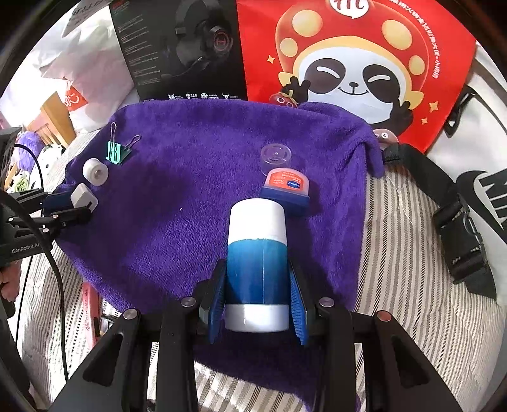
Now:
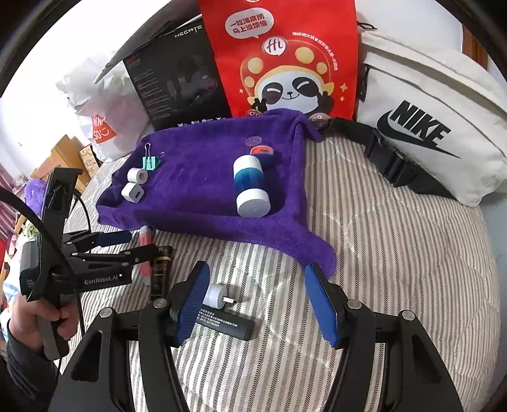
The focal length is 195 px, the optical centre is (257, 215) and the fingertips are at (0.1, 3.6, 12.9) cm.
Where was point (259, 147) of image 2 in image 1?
[284, 172]
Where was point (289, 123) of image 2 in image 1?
[343, 135]
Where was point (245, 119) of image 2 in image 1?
[267, 107]
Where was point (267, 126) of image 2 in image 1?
[303, 129]
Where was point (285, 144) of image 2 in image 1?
[328, 170]
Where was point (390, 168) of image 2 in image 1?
[465, 260]
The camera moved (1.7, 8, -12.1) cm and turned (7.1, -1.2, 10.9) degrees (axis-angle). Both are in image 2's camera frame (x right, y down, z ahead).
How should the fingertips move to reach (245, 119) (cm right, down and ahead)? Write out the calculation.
In image 1: (267, 107)
Lens distortion: too large to triangulate
Depth ~ 30.2 cm
Right of the camera ~ -2.2 cm
Down from the camera ~ -16.3 cm
From the fingertips = (right, down, depth) - fingertips = (-2.2, -16.3, 30.2) - (0.1, 3.6, 12.9) = (-2.3, -19.9, 17.3) cm
Would the fingertips close on that exact spot? no
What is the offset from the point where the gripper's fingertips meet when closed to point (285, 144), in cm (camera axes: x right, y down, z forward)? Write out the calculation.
In image 1: (328, 170)
Lens distortion: small
Without the rotation = (328, 170) rotated by (-7.1, 1.2, -10.9) degrees = (323, 182)
Disparity in x = 323 - 285 = 38 px
Pixels from centre = 323 - 257 = 66 px
Depth = (focal length * move right - pixels from centre * move ahead) / disparity = (195 * 1.7 - 66 * (-12.1)) / 38 = (331.5 - (-798.6)) / 38 = 1130.1 / 38 = 29.7 cm
Right of the camera ~ 4.4 cm
Down from the camera ~ -11.5 cm
From the fingertips = (right, down, depth) - fingertips = (4.4, -11.5, 29.7) - (0.1, 3.6, 12.9) = (4.3, -15.1, 16.8) cm
Would the fingertips close on that exact spot? no
